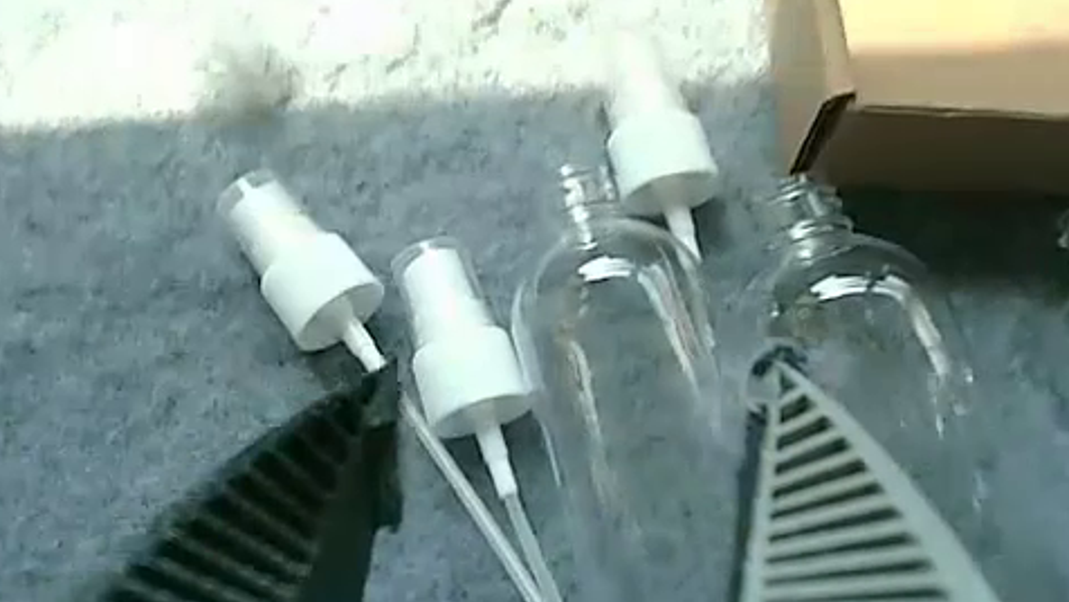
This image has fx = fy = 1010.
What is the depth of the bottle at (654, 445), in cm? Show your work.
True size ≈ 3.5 cm
Opposite edges: (555, 468), (720, 431)
Size in pixels = √((720 − 555)² + (468 − 431)²) = 169 px
Depth = focal length × true size / size in pixels = 1010 × 3.5 / 169 = 20.9 cm
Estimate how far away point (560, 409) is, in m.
0.217
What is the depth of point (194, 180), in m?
0.251
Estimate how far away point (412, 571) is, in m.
0.208
